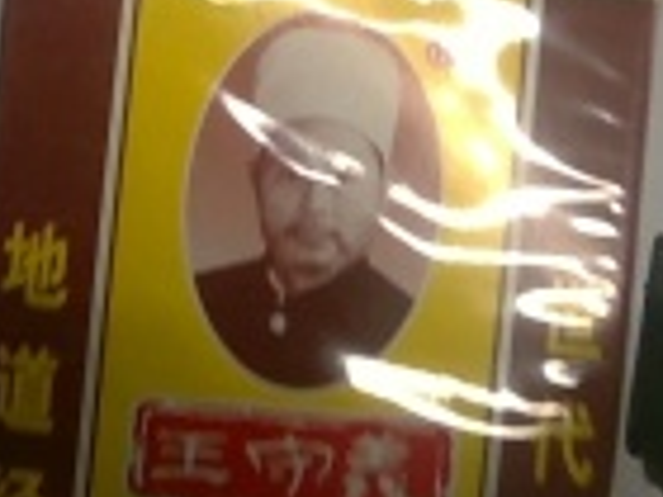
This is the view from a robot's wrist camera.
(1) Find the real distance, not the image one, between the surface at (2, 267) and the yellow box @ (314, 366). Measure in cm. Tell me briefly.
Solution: Best guess: 2.6 cm.
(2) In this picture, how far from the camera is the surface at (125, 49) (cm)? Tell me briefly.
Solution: About 7.9 cm.
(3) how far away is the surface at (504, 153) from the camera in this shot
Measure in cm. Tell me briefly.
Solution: Around 8.2 cm.
